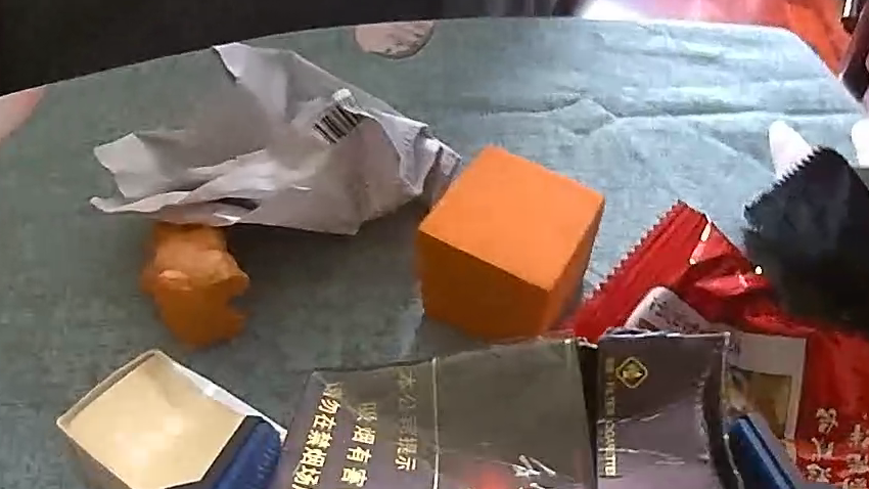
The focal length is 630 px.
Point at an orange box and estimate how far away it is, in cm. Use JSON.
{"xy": [505, 248], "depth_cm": 14.5}
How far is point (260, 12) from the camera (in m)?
0.403
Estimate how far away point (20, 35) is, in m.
0.441
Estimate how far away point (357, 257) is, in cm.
18.3
